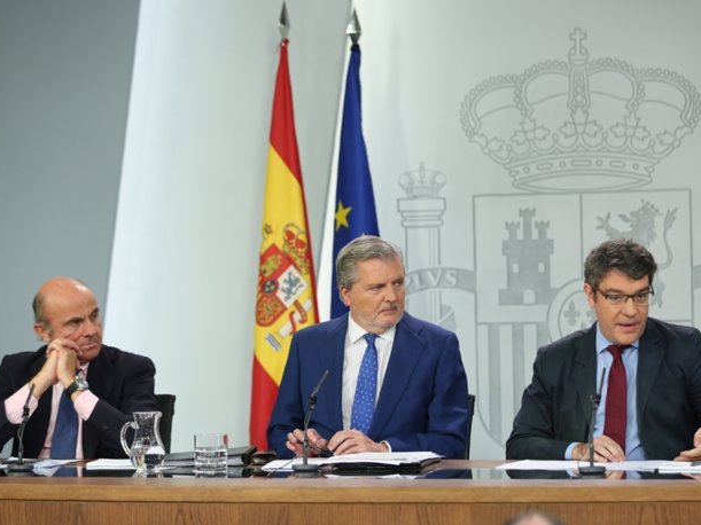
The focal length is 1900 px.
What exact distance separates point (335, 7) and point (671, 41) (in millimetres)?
1655

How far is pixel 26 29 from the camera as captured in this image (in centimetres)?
908

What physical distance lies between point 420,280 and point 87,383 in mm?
2972

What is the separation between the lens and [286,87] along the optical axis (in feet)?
29.1

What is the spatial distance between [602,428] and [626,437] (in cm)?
9

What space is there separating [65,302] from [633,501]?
2640 millimetres

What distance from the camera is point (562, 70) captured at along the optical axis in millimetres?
9074

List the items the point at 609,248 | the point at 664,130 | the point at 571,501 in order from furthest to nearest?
the point at 664,130
the point at 609,248
the point at 571,501

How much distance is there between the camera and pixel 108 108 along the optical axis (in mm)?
9133

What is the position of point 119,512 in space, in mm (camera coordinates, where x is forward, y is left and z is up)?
(4819, 584, -635)

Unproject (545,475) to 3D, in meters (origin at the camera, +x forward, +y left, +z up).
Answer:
(4.92, -0.50, -0.55)

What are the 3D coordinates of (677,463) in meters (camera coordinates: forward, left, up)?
(5.16, -0.89, -0.55)

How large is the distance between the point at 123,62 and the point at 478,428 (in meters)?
2.44

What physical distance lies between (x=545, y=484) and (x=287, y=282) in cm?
414

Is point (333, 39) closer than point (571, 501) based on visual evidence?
No

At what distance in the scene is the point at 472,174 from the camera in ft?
30.1

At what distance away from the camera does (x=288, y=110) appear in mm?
8886

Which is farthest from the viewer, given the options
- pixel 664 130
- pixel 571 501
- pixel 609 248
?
pixel 664 130

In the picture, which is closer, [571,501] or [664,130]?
[571,501]

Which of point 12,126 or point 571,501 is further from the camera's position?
point 12,126

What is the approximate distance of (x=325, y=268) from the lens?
955cm

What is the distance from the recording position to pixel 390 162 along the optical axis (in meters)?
9.31

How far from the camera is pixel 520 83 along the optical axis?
9.12 metres
